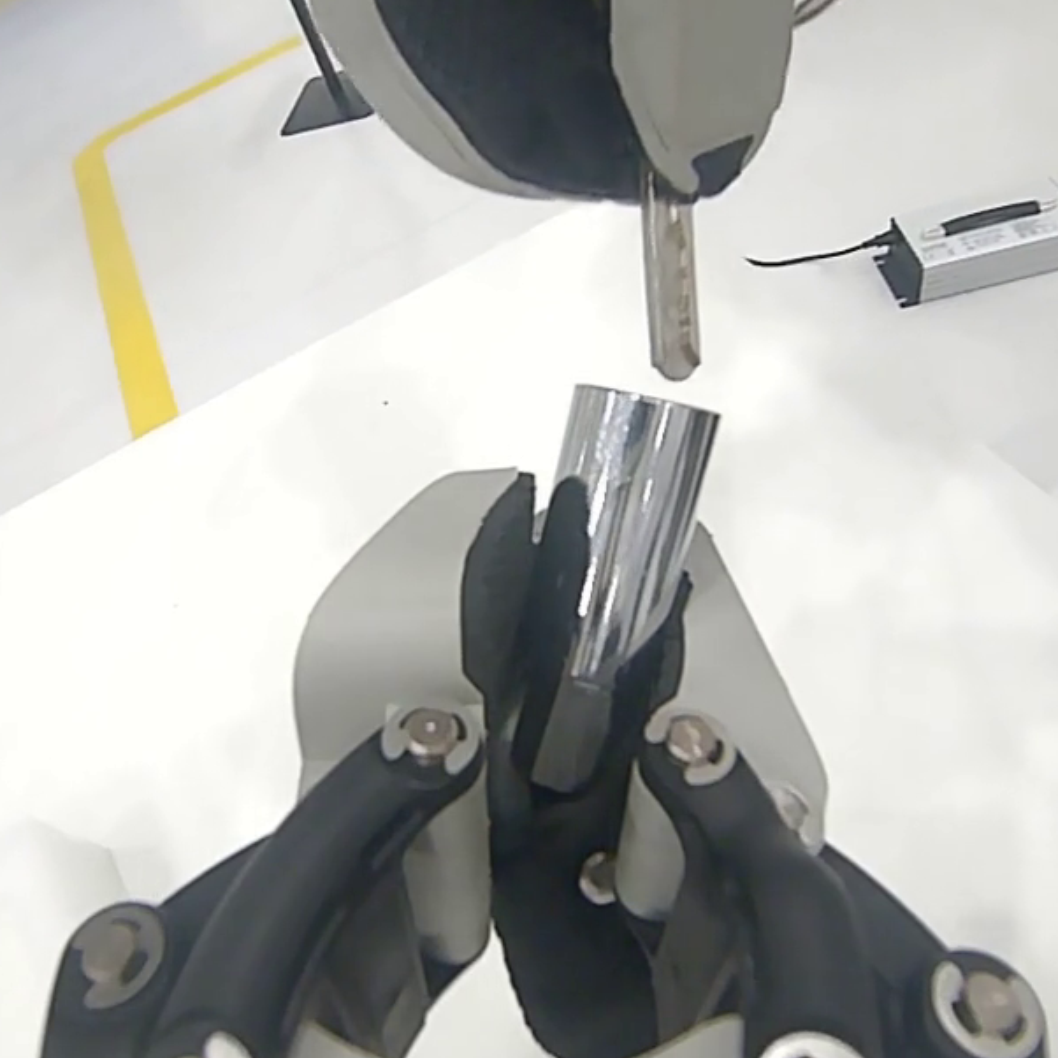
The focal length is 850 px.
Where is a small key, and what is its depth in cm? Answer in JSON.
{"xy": [670, 245], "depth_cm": 11.0}
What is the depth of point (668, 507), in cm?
10.4
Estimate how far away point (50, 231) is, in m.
2.28
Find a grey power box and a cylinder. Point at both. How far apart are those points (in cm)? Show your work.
Grey power box: at (942, 252), depth ≈ 123.8 cm
Cylinder: at (630, 470), depth ≈ 10.3 cm
Offset across the image ≈ 75.3 cm
Depth offset = 123.8 − 10.3 = 113.5 cm
Distance = √(offset across the image² + depth offset²) = √(75.3² + 113.5²) = 136.2 cm
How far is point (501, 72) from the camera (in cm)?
9.1
